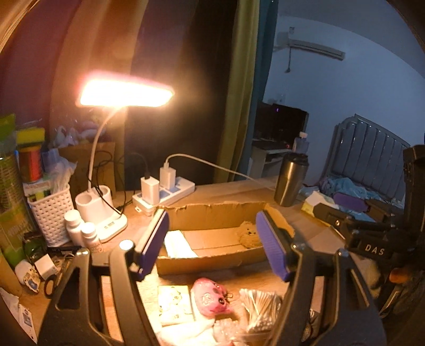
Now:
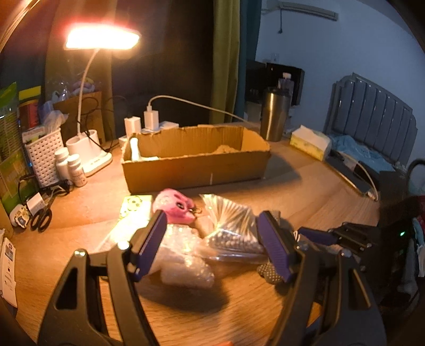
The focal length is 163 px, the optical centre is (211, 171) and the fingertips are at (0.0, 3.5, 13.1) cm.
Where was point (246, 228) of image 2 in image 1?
[275, 314]
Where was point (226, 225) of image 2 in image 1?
[263, 316]
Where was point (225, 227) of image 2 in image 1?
[262, 318]
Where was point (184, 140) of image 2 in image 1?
[209, 216]
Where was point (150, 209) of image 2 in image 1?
[190, 302]
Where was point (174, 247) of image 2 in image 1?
[223, 339]
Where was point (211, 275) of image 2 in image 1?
out of view
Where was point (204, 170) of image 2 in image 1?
[237, 259]
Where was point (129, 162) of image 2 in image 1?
[165, 258]
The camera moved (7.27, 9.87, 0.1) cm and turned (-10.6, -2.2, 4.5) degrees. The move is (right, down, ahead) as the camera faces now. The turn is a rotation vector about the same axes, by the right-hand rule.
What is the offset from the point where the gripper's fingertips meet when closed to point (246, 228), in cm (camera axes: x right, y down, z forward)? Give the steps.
Match in image 1: (275, 314)
Lens distortion: too large to triangulate
Depth ~ 18.5 cm
Right of the camera ~ 4.2 cm
Down from the camera ~ 6.8 cm
From the fingertips = (right, down, depth) - fingertips = (4.2, 6.8, 18.5) - (0.0, 3.5, 13.1) = (4.2, 3.3, 5.4) cm
Between the fingers? no
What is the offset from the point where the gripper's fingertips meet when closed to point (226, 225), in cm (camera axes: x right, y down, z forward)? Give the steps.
Match in image 1: (263, 316)
Lens distortion: too large to triangulate
Depth ~ 17.4 cm
Right of the camera ~ 1.8 cm
Down from the camera ~ 5.9 cm
From the fingertips = (right, down, depth) - fingertips = (1.8, 5.9, 17.4) - (0.0, 3.5, 13.1) = (1.8, 2.4, 4.3) cm
Between the fingers? no
